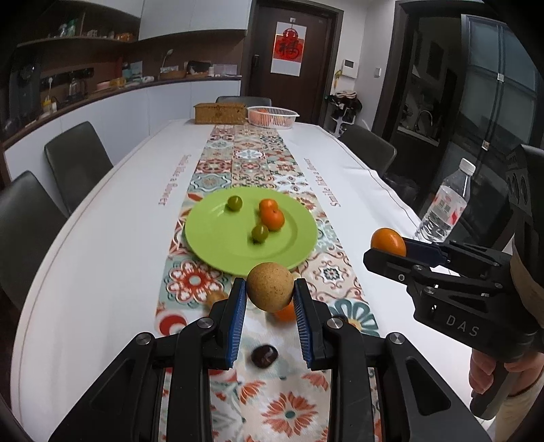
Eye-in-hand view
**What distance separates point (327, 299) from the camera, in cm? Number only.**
27.0

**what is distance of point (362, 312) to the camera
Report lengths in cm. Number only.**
25.5

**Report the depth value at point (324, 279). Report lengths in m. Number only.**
0.296

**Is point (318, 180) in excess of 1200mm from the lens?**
no

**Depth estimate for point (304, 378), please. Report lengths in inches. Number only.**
7.3

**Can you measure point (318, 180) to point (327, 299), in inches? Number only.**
14.1

